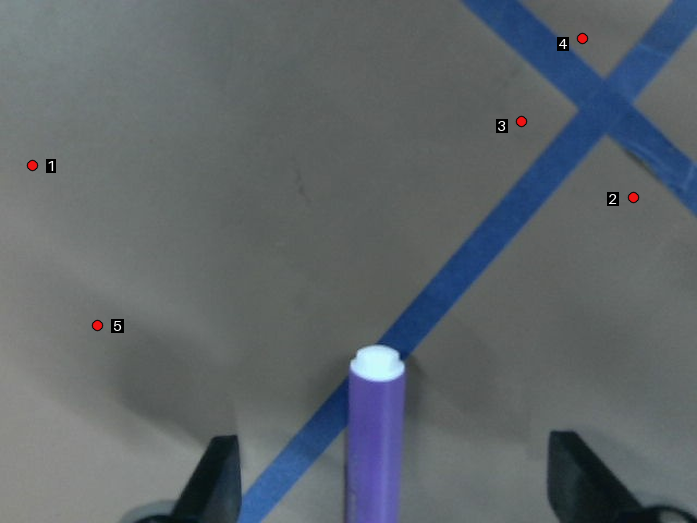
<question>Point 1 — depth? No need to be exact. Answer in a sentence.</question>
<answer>From the viewpoint of this photo, point 1 is 14 cm away.</answer>
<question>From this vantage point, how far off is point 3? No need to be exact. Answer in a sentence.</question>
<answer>The picture puts point 3 at a depth of 14 cm.</answer>
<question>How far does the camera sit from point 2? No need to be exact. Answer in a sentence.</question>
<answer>The depth of point 2 is 14 cm.</answer>
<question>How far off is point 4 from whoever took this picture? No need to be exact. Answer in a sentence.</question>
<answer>The estimated depth of point 4 from the camera is 14 cm.</answer>
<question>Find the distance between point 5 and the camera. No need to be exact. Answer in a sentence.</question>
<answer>The distance between the lens and point 5 is 15 cm.</answer>
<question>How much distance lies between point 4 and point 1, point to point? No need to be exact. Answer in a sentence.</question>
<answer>Point 4 and point 1 are 15 cm apart.</answer>
